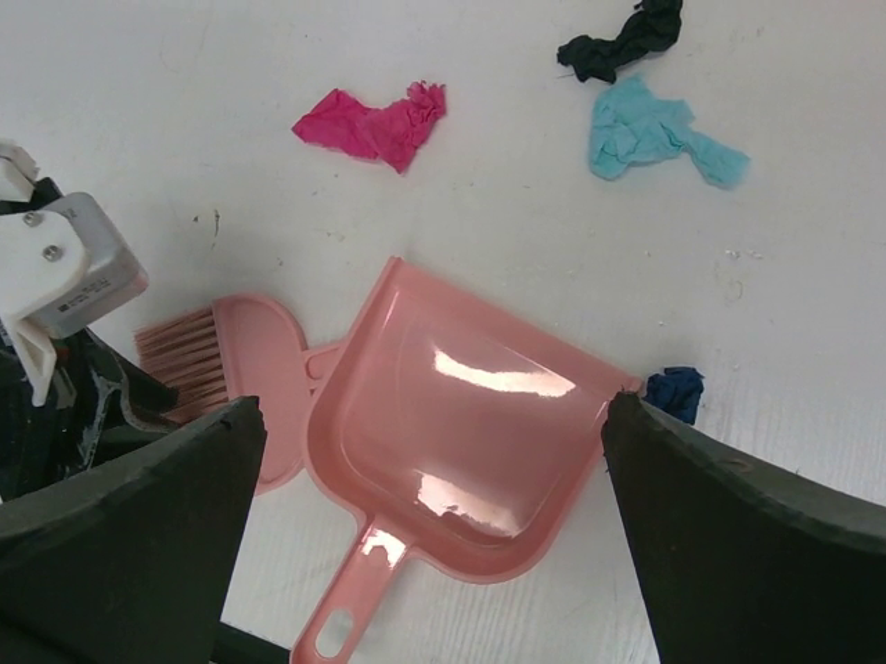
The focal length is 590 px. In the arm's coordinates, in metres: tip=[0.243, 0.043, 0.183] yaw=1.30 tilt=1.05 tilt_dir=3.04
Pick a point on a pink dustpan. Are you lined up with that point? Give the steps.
Pink dustpan: at (456, 421)
Going straight down, the gripper lands at: (523, 414)
Offset right in the image: about -0.036 m
Offset up in the image: about -0.004 m
Image right, in the arm's axes = (cos(yaw), sin(yaw)) = (cos(1.30), sin(1.30)) = (0.267, 0.964)
Image up, in the arm's axes = (-sin(yaw), cos(yaw)) = (-0.964, 0.267)
Move = offset right * image right + offset up * image up = -0.036 * (0.267, 0.964) + (-0.004) * (-0.964, 0.267) = (-0.006, -0.036) m
Target = tip + move = (0.243, 0.043) + (-0.006, -0.036) = (0.237, 0.007) m
Distance to move = sqrt((-0.006)^2 + (-0.036)^2) = 0.036 m
Lined up (within 0.02 m)? 0.036 >= 0.02, so no
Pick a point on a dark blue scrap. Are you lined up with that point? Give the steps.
Dark blue scrap: at (676, 386)
Going straight down, the gripper lands at: (523, 414)
Offset right in the image: about 0.074 m
Offset up in the image: about 0.012 m
Image right, in the arm's axes = (cos(yaw), sin(yaw)) = (cos(1.30), sin(1.30)) = (0.267, 0.964)
Image up, in the arm's axes = (-sin(yaw), cos(yaw)) = (-0.964, 0.267)
Move = offset right * image right + offset up * image up = 0.074 * (0.267, 0.964) + 0.012 * (-0.964, 0.267) = (0.008, 0.075) m
Target = tip + move = (0.243, 0.043) + (0.008, 0.075) = (0.251, 0.118) m
Distance to move = sqrt(0.008^2 + 0.075^2) = 0.075 m
Lined up (within 0.02 m)? 0.075 >= 0.02, so no
